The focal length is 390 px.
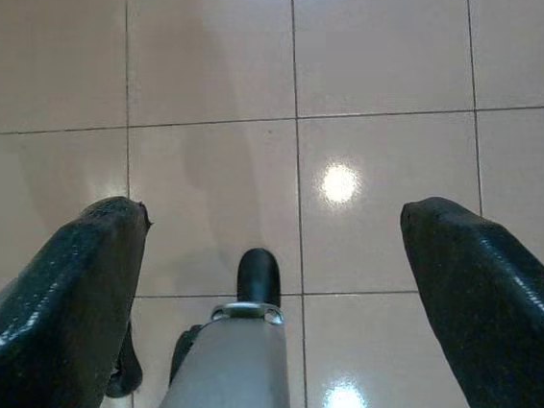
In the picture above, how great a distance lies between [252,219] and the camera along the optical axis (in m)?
0.648

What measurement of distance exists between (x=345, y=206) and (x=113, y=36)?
0.498 meters

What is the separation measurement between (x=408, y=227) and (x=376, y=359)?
0.610m

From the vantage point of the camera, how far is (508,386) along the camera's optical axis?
6.5 cm

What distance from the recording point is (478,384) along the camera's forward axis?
72 mm

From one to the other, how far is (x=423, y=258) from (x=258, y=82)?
60.4 cm

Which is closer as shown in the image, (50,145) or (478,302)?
(478,302)

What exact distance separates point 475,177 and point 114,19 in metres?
0.666

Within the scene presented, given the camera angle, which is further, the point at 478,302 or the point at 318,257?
the point at 318,257

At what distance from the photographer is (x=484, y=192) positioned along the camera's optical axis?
2.059 ft

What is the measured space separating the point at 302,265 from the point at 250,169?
7.12 inches

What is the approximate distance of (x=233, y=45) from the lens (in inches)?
25.77

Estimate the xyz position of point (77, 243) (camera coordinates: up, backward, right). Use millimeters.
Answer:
(-7, -69, -35)

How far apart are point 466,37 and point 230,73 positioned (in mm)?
393

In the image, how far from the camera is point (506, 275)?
6.4 centimetres

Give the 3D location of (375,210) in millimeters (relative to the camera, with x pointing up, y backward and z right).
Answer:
(-11, -638, 168)

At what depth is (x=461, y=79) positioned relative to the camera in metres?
0.632

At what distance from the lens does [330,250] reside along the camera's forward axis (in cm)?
64.0

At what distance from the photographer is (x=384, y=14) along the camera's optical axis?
0.641 metres

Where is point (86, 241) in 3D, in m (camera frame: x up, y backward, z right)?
(-0.007, -0.069, -0.034)
